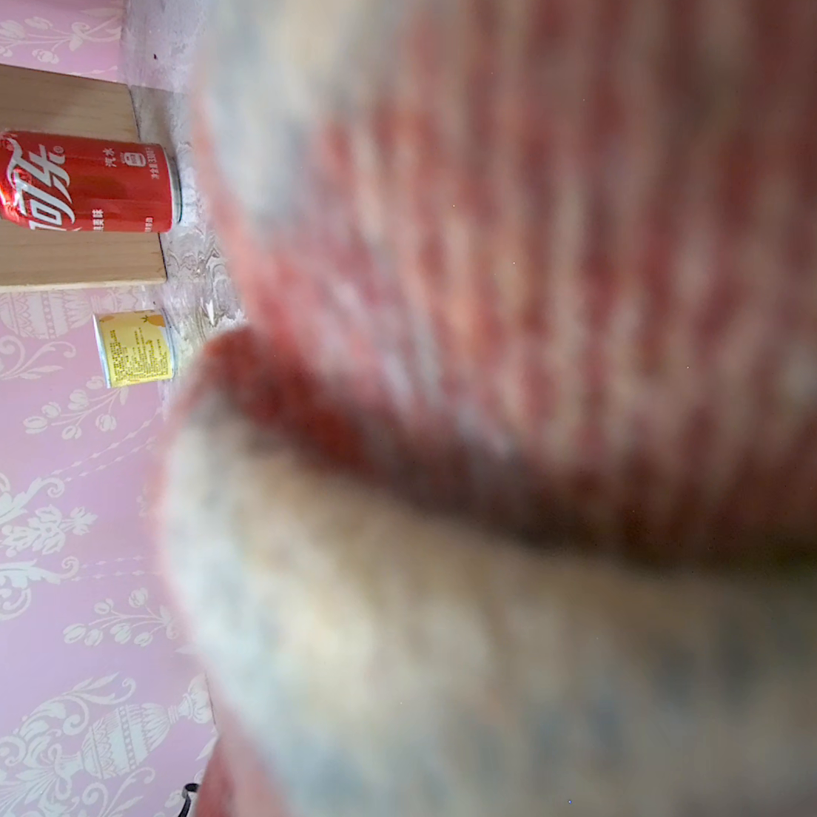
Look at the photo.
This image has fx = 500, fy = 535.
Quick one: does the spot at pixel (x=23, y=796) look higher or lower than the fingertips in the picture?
The spot at pixel (x=23, y=796) is lower in the picture.
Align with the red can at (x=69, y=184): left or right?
Left!
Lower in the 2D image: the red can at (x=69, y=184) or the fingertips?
In the 2D image, the fingertips appear lower than the red can at (x=69, y=184).
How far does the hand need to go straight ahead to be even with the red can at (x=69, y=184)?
Close to 0.314 m.
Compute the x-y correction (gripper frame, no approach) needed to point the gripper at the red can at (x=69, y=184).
It's 0.282 m to the left and 0.044 m up in the gripper's frame.
